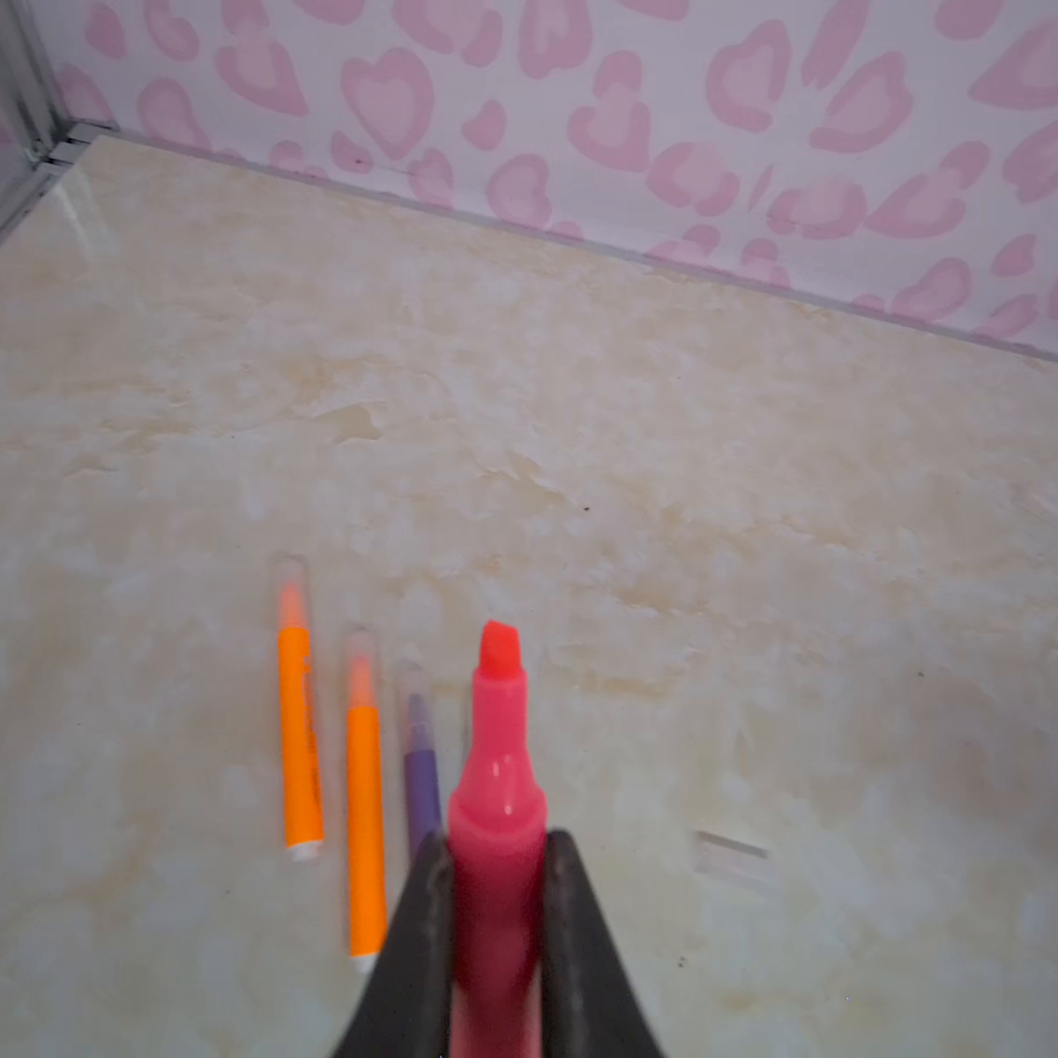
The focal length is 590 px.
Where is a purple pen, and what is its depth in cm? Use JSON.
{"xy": [423, 813], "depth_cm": 26.3}
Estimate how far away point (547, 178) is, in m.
0.50
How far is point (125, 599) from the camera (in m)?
0.30
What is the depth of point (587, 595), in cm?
34.3
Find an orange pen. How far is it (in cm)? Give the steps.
Pixel: (300, 769)
Edges: (291, 558), (305, 858)
Size in the image = sqrt((305 - 291)^2 + (858 - 558)^2) = 300 px
Real size: about 14.0 cm
Depth = focal length * real size / size in the image = 590 * 14.0 / 300 = 27.5 cm
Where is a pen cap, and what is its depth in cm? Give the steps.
Pixel: (412, 677)
Edges: (410, 663), (419, 750)
Size in the image = sqrt((419 - 410)^2 + (750 - 663)^2) = 87 px
Real size: about 4.1 cm
Depth = focal length * real size / size in the image = 590 * 4.1 / 87 = 27.8 cm
